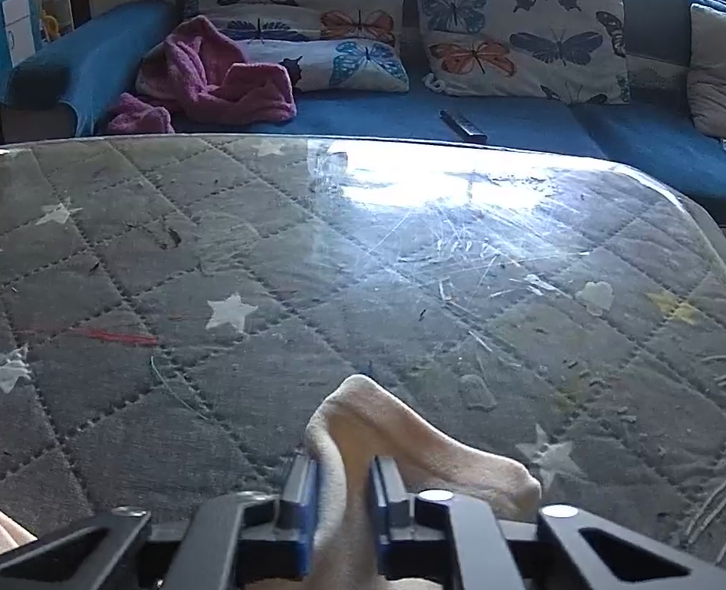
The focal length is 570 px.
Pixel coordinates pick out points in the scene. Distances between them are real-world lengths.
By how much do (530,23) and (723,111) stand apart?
0.64 metres

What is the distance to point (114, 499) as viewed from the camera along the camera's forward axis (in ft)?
0.53

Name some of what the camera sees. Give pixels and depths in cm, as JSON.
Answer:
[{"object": "bench", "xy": [264, 262], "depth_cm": 26.1}, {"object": "blue sofa", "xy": [533, 125], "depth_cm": 126.8}]

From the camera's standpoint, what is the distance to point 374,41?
1.42 meters

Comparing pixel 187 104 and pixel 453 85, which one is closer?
pixel 187 104

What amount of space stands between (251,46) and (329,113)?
0.31 meters

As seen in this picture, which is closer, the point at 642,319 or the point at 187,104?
the point at 642,319

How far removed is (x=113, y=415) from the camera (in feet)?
0.62

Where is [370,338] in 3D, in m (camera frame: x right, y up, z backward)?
(0.003, -0.017, -0.224)

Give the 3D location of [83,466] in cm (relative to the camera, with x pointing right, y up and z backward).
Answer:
(-9.5, -5.7, -17.0)

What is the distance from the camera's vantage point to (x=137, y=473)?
171 millimetres

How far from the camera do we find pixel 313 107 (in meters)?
1.25

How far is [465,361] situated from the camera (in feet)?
0.71

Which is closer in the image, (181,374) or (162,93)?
(181,374)

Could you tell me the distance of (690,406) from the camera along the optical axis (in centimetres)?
20.0

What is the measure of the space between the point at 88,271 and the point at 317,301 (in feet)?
0.38

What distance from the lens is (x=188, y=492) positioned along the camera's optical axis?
0.17m

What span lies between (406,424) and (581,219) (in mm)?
190
